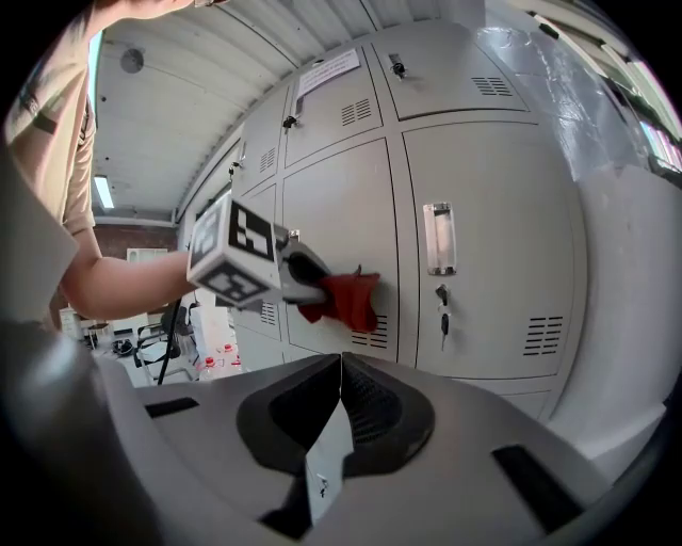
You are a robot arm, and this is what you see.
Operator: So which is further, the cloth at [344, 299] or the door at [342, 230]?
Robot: door
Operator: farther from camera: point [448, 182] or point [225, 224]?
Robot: point [448, 182]
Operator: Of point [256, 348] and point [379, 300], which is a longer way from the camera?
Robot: point [256, 348]
